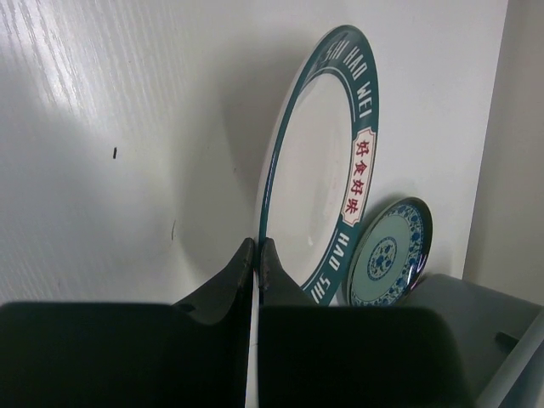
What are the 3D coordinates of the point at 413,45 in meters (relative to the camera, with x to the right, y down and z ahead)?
(0.132, -0.151, 0.309)

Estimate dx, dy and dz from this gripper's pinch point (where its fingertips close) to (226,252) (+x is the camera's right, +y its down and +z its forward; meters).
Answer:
(-0.027, 0.017, 0.095)

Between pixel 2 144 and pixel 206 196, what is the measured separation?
10.9cm

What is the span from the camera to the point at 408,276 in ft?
1.371

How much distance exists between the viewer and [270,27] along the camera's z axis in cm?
21.5

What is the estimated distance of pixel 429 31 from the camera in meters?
0.318

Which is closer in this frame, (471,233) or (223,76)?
(223,76)

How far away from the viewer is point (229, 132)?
218mm

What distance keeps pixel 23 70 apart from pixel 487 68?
18.70 inches

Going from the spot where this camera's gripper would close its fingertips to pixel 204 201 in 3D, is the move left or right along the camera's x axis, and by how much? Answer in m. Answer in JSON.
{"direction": "left", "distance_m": 0.039}

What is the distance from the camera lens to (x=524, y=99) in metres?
0.431

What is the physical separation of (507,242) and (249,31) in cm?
51.4

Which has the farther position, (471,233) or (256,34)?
(471,233)

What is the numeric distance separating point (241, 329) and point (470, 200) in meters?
0.538

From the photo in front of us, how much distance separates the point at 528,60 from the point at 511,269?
30.8 centimetres

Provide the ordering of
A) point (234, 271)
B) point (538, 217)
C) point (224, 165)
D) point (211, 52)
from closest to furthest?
1. point (234, 271)
2. point (211, 52)
3. point (224, 165)
4. point (538, 217)

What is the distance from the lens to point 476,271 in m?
0.566

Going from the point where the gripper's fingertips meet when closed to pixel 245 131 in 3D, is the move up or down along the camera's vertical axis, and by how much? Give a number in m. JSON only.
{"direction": "up", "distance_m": 0.068}

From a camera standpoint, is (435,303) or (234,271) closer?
(234,271)

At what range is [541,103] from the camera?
0.419 metres

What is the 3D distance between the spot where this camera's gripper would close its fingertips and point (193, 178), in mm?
84

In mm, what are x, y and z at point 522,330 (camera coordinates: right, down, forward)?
(251, 123, 331)

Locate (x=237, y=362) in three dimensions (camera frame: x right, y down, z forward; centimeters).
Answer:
(-0.6, 2.9, 6.2)

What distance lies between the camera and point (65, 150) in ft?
0.544

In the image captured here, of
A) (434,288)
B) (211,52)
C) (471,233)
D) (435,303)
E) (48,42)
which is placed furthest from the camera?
(471,233)

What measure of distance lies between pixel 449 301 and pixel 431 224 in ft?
0.319

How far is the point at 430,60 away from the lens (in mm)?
333
